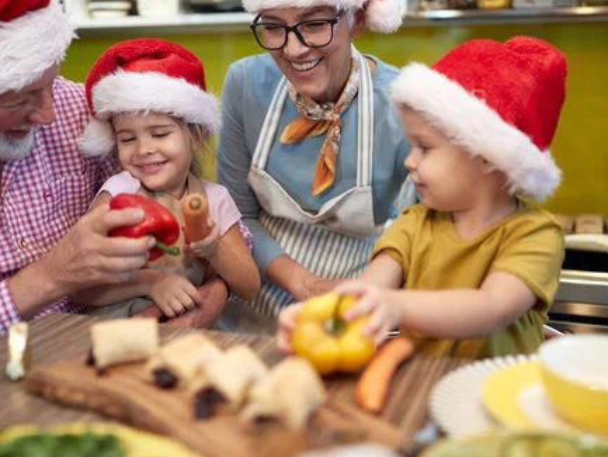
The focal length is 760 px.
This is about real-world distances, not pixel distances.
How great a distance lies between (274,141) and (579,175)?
1.32 metres

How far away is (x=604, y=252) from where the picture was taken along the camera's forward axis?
7.23 ft

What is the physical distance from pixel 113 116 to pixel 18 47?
0.95ft

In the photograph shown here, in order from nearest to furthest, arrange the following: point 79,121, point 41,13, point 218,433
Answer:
point 218,433 → point 41,13 → point 79,121

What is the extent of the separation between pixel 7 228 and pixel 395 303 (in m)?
0.89

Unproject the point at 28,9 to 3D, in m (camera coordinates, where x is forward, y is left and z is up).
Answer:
(1.43, 0.52, 0.42)

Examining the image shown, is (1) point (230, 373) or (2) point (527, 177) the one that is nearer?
(1) point (230, 373)

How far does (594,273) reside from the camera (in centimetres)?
213

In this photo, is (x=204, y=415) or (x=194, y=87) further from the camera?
(x=194, y=87)

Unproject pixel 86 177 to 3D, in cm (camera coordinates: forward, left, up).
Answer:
(173, 50, 12)

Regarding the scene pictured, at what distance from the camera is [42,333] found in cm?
119

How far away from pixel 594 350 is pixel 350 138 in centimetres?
98

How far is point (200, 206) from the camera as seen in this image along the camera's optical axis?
4.26 feet

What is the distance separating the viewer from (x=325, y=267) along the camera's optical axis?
1.85 metres

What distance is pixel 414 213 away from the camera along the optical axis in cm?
138

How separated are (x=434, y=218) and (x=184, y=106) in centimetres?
60

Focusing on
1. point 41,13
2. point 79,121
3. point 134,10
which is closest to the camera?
point 41,13

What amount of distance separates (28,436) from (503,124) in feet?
2.68

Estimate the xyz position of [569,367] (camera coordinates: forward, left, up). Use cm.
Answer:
(88, -30, -16)

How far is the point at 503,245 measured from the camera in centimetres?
125

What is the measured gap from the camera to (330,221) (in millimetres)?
1819

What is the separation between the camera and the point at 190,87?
1651 millimetres

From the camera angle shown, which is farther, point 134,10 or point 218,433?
point 134,10
